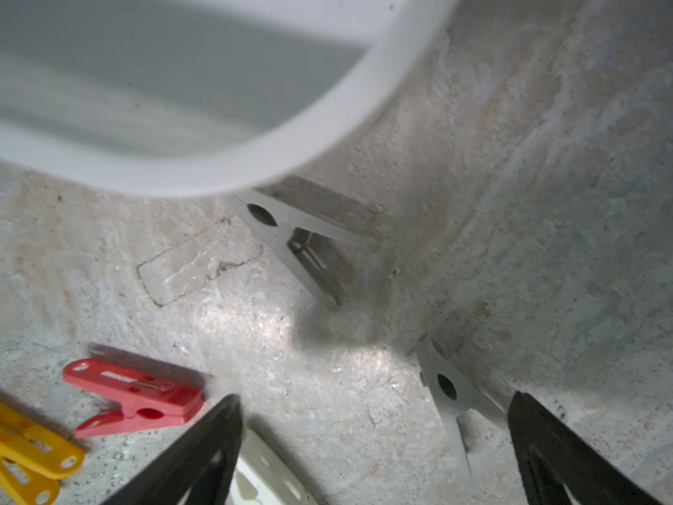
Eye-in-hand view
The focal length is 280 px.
Measured horizontally, which is nearer the right border of the photo: the red clothespin at x=160, y=402 or the grey clothespin at x=284, y=227?
[A] the red clothespin
[B] the grey clothespin
[B] the grey clothespin
Which is horizontally closer to the image's left edge, the red clothespin at x=160, y=402 or the grey clothespin at x=284, y=227?
[A] the grey clothespin
[B] the red clothespin
[B] the red clothespin
